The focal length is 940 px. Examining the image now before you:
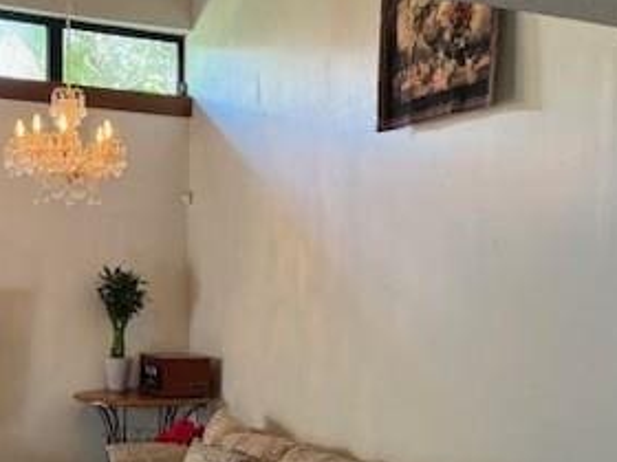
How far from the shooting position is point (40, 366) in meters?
5.68

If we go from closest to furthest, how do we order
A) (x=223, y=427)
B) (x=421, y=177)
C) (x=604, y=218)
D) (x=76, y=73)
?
1. (x=604, y=218)
2. (x=421, y=177)
3. (x=223, y=427)
4. (x=76, y=73)

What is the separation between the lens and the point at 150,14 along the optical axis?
20.6ft

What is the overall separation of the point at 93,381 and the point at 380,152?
8.40 feet

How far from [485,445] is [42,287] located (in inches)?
122

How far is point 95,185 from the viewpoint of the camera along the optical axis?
5.91 meters

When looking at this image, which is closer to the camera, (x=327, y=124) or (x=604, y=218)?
(x=604, y=218)

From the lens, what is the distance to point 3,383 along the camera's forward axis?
5543 mm

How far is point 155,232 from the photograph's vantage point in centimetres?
616

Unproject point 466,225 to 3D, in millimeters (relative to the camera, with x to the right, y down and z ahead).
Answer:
(623, -13, 3940)

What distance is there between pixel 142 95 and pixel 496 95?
2955 mm

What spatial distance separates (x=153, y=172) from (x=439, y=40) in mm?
2626

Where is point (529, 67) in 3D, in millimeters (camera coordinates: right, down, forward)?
(803, -595, 3736)

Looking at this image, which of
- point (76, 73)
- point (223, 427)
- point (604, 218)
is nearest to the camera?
point (604, 218)

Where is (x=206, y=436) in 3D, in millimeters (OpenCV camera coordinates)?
(-556, 1126, 5034)

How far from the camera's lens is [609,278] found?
3.34m

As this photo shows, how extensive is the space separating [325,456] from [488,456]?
83 centimetres

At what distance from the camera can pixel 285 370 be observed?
16.7 ft

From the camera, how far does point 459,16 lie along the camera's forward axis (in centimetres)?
397

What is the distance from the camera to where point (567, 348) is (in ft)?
11.3

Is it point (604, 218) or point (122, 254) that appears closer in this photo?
point (604, 218)

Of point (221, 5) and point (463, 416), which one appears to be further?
point (221, 5)

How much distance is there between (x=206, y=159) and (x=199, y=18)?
3.14 feet
